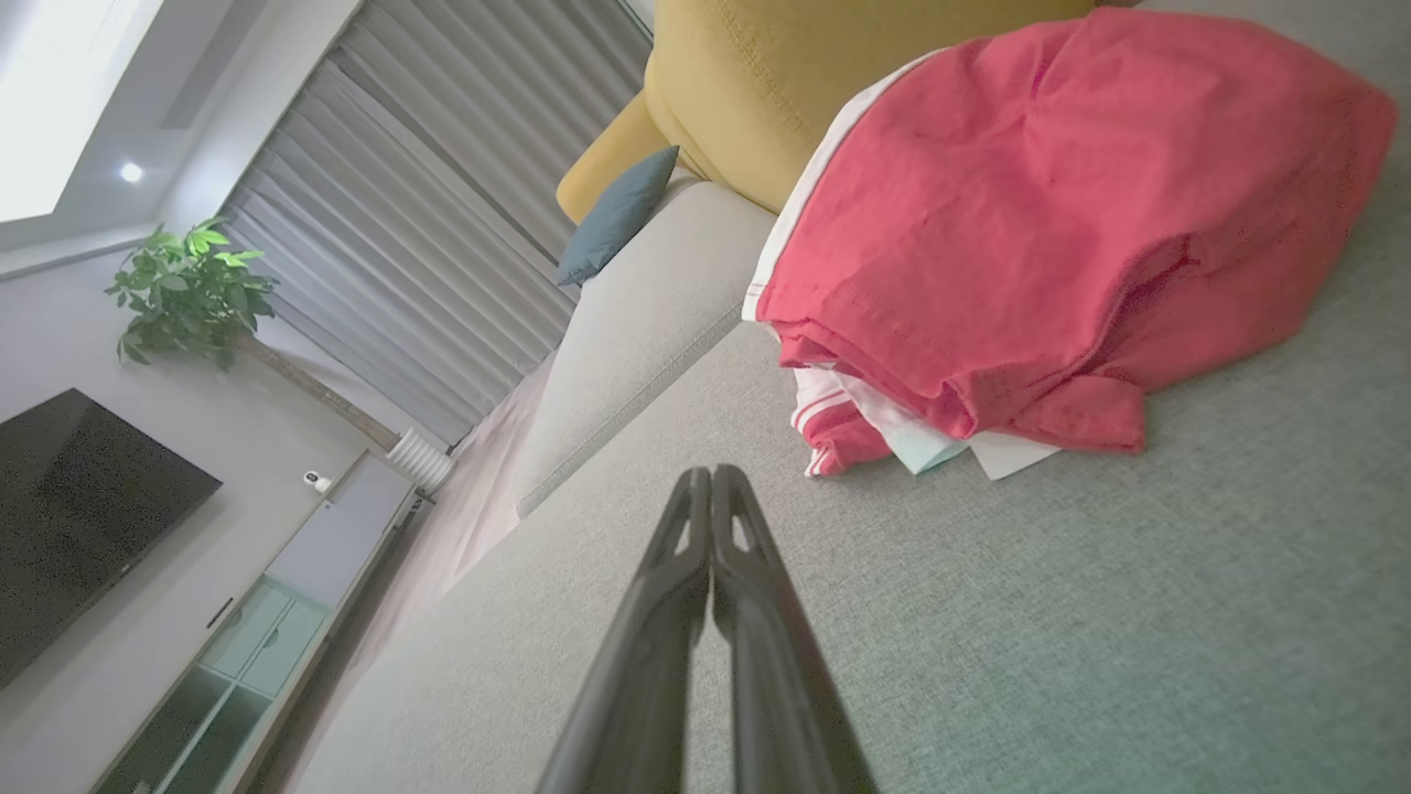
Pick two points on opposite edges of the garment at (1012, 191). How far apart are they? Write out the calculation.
Physical span ≈ 17.2 cm
Endpoints: (855, 119), (1300, 324)
Span in pixels = √((1300 − 855)² + (324 − 119)²) = 490 px
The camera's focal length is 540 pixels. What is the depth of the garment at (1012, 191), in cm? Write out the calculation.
Depth = focal length × physical span / span in pixels = 540 × 17.2 / 490 = 19.0 cm
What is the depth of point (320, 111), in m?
3.191
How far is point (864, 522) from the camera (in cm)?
20.9
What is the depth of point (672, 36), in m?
0.665
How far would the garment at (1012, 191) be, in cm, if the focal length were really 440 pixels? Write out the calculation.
Depth = focal length × physical span / span in pixels = 440 × 17.2 / 490 = 15.4 cm
